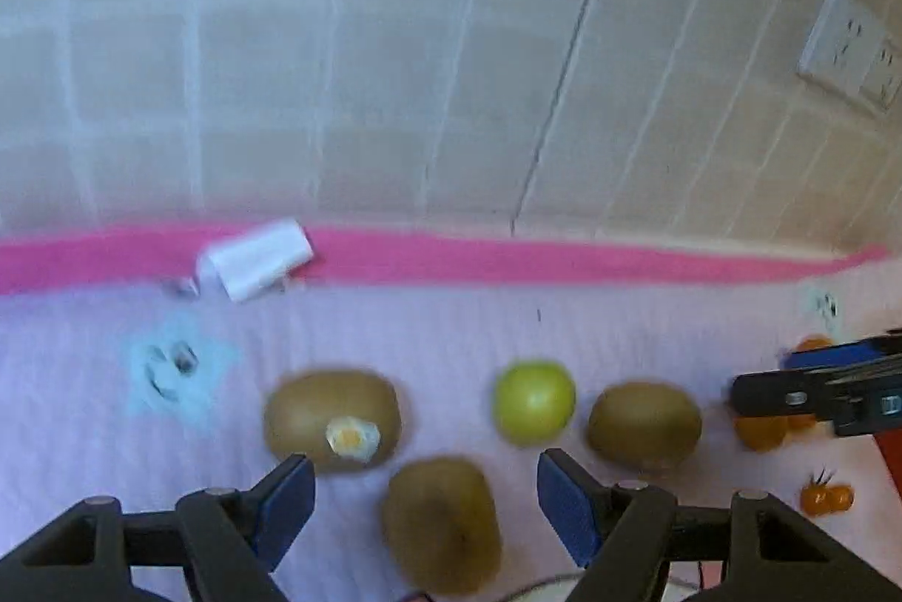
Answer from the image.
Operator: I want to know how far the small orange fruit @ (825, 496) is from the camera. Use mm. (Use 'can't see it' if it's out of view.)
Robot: 299
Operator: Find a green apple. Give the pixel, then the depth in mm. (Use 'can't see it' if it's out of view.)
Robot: (533, 402), 290 millimeters
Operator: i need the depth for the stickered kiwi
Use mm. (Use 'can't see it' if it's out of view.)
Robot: 250
